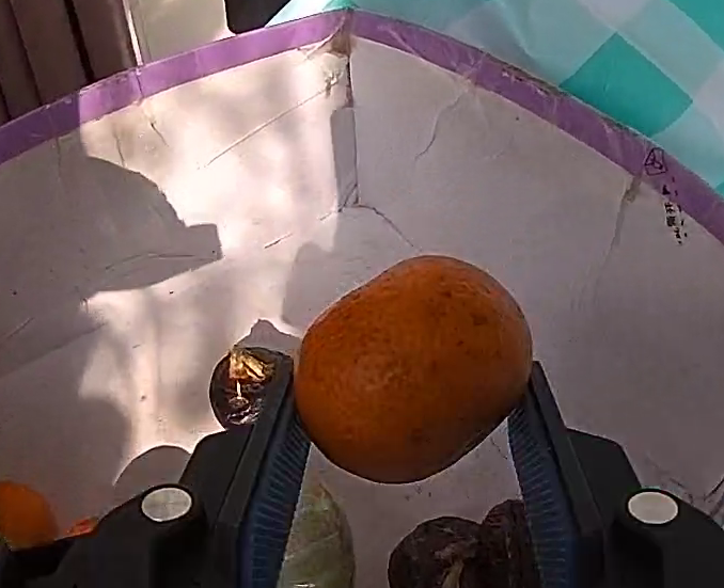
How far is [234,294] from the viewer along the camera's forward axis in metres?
0.330

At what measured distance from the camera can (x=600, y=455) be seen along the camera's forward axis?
9.4 centimetres

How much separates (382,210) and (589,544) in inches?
11.39

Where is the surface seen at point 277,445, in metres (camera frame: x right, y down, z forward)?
(-0.013, 0.024, 0.101)

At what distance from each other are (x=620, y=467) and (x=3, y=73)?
784 mm

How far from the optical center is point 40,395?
0.960 feet

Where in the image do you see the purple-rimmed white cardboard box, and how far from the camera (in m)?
[671, 174], 0.195 m

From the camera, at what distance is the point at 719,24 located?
13.22 inches

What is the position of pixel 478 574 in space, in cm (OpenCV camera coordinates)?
(3.7, 9.4, 20.2)

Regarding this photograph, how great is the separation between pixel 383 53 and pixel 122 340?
0.187 m

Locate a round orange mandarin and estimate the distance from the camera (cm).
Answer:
(410,366), 10.0 cm

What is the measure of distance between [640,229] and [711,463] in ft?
0.302

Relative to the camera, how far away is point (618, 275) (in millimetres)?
232

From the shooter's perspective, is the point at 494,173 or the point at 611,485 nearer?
the point at 611,485

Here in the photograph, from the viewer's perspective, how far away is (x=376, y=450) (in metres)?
0.103

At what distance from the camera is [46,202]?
0.884 feet

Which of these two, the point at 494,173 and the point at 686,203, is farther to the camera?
the point at 494,173

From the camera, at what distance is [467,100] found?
26.4cm

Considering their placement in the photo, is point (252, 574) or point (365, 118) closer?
point (252, 574)
